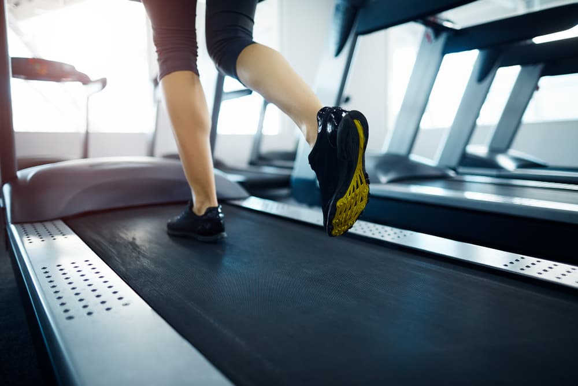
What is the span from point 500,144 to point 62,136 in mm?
4219

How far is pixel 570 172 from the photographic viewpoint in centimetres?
276

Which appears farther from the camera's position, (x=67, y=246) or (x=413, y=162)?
(x=413, y=162)

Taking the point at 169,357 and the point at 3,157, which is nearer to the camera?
the point at 169,357

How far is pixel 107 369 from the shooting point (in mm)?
475

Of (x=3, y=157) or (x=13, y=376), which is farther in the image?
(x=3, y=157)

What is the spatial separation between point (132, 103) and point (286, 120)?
2197mm

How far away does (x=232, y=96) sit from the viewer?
3.24m

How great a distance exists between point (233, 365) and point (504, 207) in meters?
1.29

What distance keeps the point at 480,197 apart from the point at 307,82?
4.12 metres

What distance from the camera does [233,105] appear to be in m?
4.92

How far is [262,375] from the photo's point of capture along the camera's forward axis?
0.47m

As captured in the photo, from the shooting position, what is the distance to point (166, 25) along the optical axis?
101cm

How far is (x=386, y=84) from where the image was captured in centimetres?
610

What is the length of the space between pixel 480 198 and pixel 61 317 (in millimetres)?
1500

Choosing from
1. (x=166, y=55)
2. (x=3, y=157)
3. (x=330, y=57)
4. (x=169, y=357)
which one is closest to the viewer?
(x=169, y=357)

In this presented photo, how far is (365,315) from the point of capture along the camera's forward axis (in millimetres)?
641

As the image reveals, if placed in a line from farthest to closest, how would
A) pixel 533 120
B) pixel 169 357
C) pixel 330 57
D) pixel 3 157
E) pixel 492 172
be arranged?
pixel 533 120 > pixel 492 172 > pixel 330 57 > pixel 3 157 > pixel 169 357

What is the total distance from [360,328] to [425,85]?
8.14 ft

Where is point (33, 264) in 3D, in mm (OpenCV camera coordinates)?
(-586, 164, 875)

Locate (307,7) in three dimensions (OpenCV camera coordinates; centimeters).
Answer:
(26, -266, 548)

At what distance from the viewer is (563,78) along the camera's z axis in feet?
16.1

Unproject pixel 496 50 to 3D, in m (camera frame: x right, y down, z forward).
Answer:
(1.61, -1.10, 2.97)
